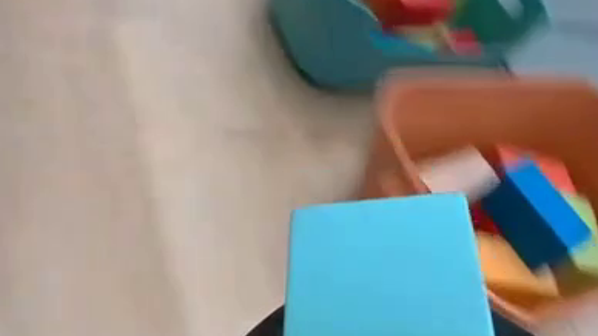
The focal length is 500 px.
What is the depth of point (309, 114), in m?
0.34
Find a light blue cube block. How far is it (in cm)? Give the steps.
Position in the image: (382, 298)
Opposite edges: (286, 313), (486, 300)
Size in the image = √((486 − 286)² + (313 − 300)²) = 200 px
Real size ≈ 3.2 cm
Depth = focal length × real size / size in the image = 500 × 3.2 / 200 = 8.0 cm
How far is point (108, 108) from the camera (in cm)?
28.4
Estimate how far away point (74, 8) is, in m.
0.32
